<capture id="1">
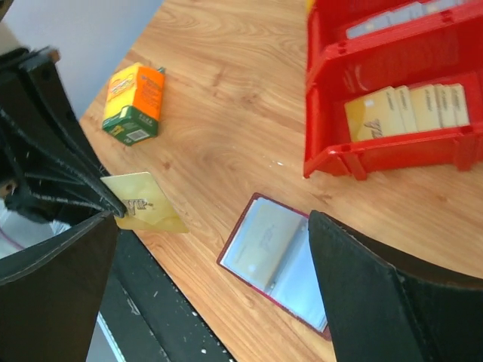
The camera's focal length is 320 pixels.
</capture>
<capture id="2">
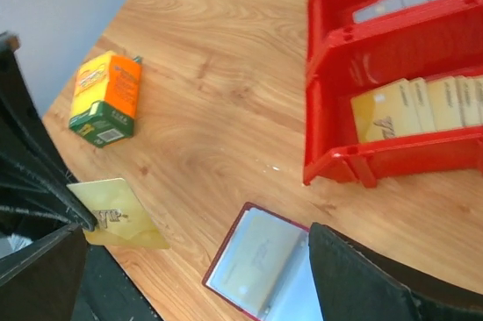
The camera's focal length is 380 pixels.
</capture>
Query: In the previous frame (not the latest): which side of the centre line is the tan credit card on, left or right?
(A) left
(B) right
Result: (B)
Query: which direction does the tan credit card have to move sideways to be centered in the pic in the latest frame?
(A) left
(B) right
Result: (A)
